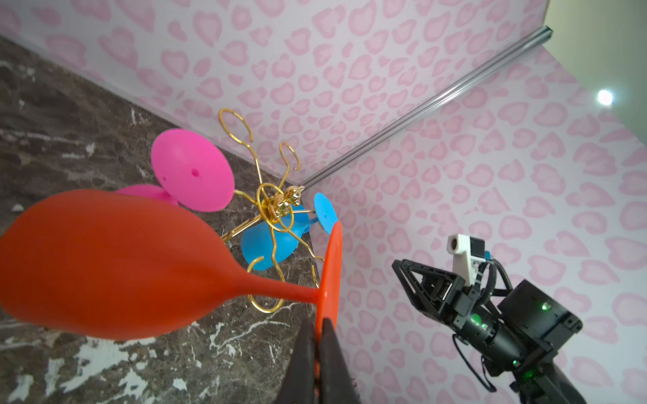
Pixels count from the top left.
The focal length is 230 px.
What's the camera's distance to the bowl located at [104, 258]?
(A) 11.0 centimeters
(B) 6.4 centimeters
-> (A) 11.0 centimeters
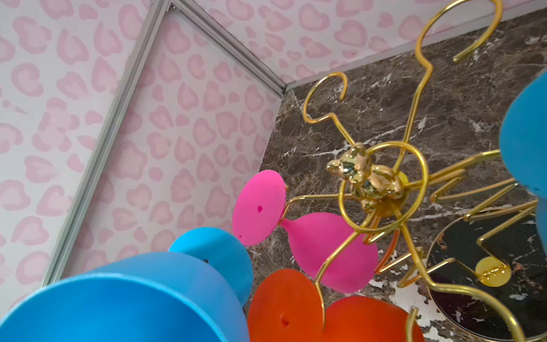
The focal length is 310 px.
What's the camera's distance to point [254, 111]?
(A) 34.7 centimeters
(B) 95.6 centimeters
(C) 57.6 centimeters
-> (B) 95.6 centimeters
